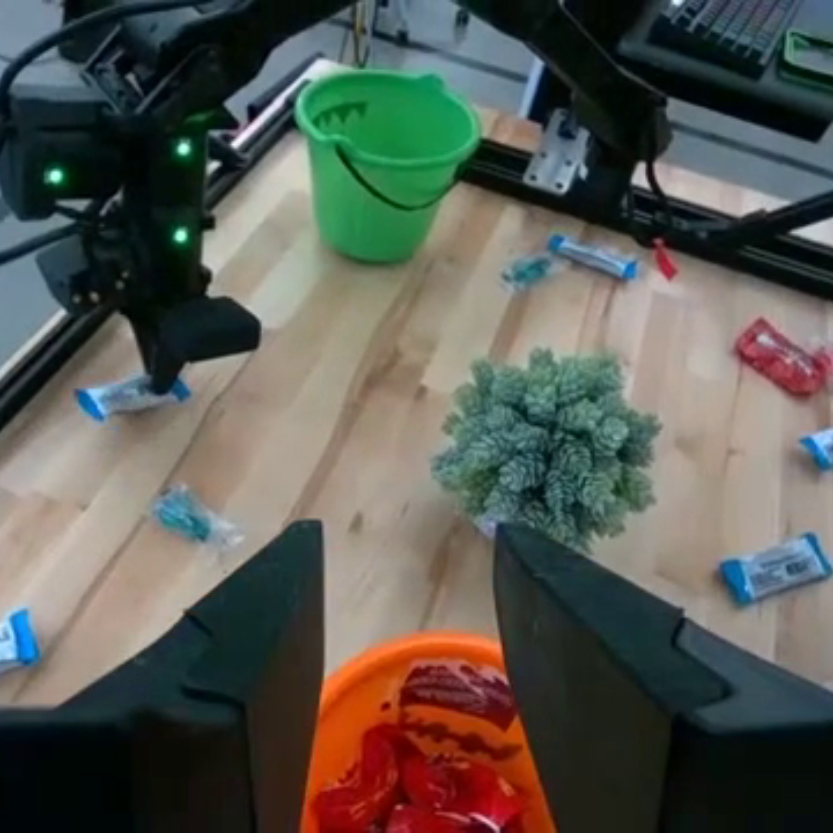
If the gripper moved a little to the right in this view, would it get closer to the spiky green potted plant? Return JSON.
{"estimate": "yes"}
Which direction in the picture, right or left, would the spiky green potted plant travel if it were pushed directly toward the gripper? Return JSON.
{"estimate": "left"}
